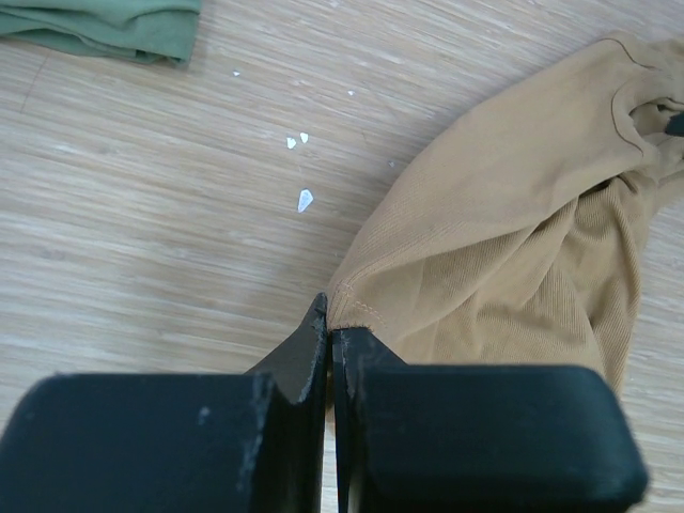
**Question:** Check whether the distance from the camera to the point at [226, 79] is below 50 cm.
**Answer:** yep

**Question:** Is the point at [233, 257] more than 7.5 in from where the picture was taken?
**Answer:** yep

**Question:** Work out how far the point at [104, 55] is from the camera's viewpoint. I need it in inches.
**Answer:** 10.3 in

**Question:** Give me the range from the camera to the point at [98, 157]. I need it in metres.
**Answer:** 0.254 m

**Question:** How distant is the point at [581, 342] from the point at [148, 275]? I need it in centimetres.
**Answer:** 30.1 cm

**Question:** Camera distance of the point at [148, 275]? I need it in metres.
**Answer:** 0.251 m

